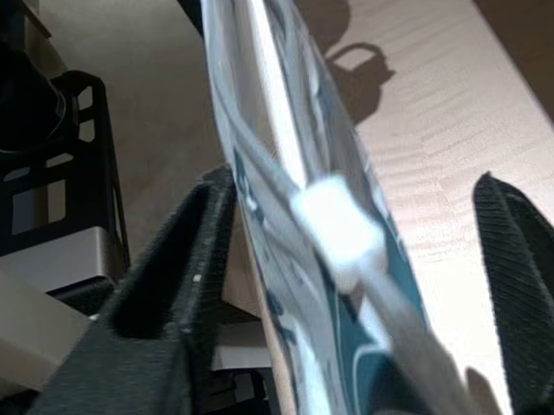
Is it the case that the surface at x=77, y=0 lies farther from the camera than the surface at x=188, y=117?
yes
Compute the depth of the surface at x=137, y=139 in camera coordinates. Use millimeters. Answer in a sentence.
The estimated depth of the surface at x=137, y=139 from the camera is 1493 mm.
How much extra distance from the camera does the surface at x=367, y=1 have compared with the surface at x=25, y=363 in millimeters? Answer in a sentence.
The additional distance from the camera to the surface at x=367, y=1, beyond the surface at x=25, y=363, is 78 mm.
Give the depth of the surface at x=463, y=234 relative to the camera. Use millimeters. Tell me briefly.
The depth of the surface at x=463, y=234 is 300 mm.
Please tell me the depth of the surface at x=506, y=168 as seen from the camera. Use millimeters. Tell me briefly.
The surface at x=506, y=168 sits 315 mm from the camera.
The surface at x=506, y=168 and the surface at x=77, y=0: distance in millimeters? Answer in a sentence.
Between the surface at x=506, y=168 and the surface at x=77, y=0, the distance is 2074 mm.
